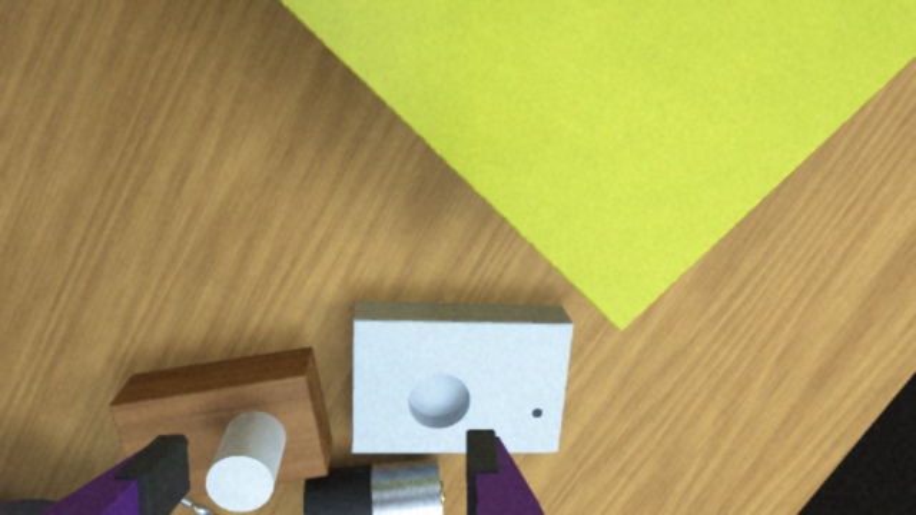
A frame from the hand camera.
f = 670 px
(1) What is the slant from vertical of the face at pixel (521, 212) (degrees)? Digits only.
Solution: 78
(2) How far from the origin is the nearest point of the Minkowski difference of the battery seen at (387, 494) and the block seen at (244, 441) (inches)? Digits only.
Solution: 0.2
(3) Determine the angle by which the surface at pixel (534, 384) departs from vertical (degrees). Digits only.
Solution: 90
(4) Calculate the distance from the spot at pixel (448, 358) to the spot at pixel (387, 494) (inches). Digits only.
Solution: 2.2
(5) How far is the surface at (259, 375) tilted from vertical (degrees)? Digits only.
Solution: 1
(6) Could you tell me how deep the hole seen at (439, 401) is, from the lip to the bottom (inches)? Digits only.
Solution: 0.3
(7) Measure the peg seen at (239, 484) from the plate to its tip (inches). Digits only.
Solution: 1.0
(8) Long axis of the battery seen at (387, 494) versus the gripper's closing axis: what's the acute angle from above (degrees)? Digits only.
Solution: 1
